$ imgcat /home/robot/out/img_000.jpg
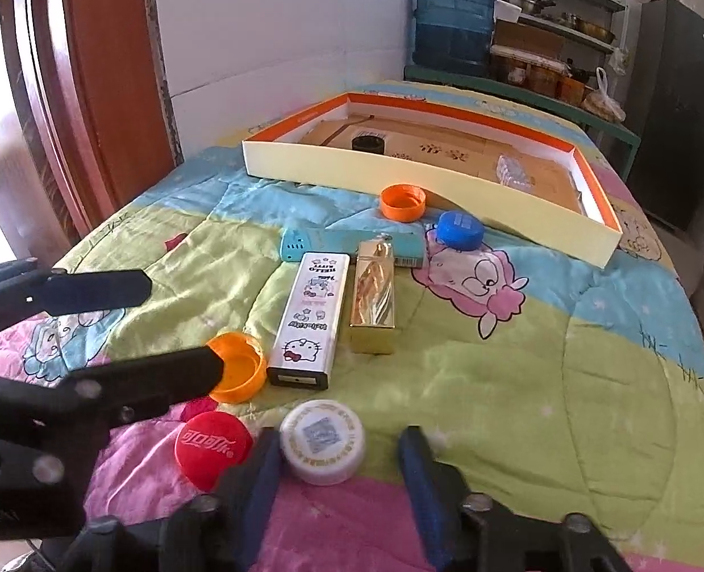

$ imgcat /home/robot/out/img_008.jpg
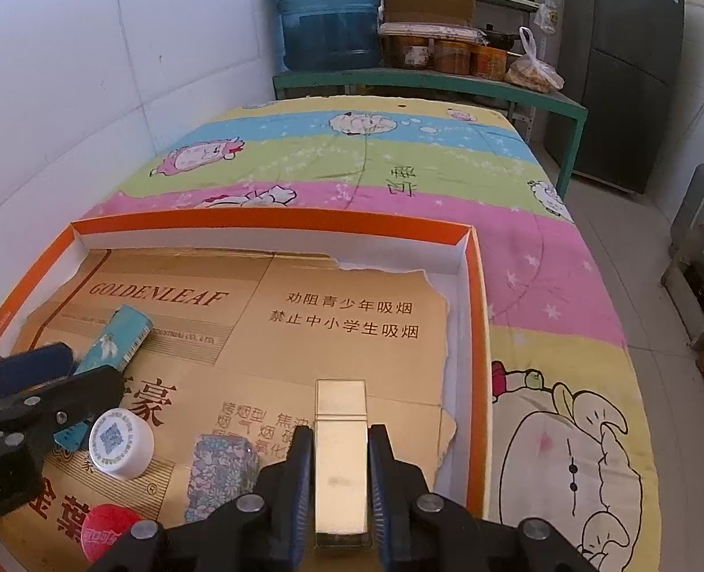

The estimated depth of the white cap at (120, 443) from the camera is 10.7 centimetres.
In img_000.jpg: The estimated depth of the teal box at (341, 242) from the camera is 19.6 centimetres.
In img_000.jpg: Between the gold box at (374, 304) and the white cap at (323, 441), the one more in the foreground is the white cap.
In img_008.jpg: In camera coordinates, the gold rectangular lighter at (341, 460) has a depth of 9.8 centimetres.
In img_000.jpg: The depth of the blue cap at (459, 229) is 20.7 centimetres.
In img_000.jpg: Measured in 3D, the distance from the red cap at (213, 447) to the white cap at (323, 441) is 3.9 centimetres.
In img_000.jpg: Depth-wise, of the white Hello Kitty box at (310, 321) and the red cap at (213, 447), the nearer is the red cap.
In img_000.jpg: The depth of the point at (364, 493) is 10.4 centimetres.
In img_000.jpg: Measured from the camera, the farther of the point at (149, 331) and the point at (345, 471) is the point at (149, 331).
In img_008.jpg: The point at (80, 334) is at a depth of 16.4 centimetres.
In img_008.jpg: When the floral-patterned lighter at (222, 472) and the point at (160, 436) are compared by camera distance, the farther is the point at (160, 436).
